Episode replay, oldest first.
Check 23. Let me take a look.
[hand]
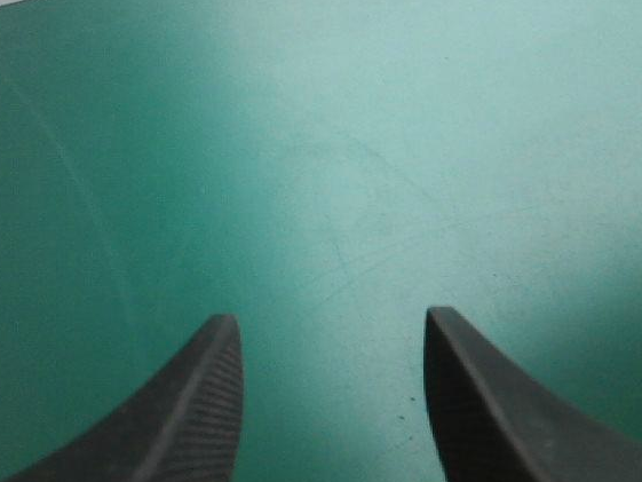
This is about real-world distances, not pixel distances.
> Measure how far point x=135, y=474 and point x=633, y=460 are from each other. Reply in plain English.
It comes to 5.7 cm.
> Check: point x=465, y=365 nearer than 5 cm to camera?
no
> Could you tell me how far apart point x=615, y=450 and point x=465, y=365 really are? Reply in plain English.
I'd say 2.7 cm.
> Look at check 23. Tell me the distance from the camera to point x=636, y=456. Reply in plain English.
Somewhere near 6.8 cm.
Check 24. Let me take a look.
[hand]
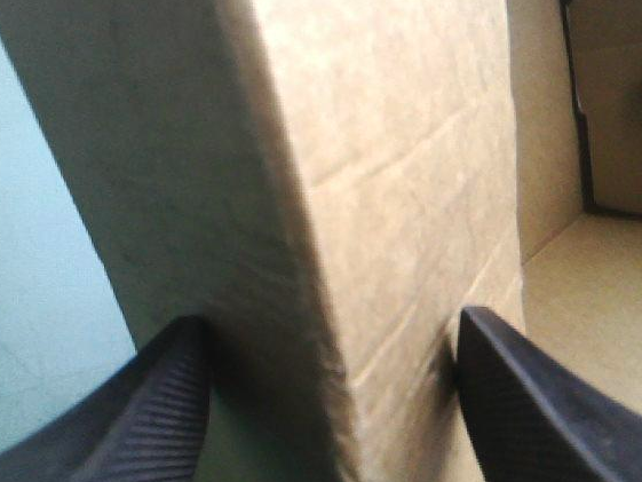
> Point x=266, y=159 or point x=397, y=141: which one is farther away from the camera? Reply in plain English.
Point x=397, y=141 is the more distant one.
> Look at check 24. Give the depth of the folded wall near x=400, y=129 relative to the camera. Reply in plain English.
About 10.2 cm from the camera.
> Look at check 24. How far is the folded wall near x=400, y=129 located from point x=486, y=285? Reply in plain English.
Around 6.3 cm, point to point.
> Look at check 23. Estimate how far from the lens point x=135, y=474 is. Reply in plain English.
6.7 cm or so.
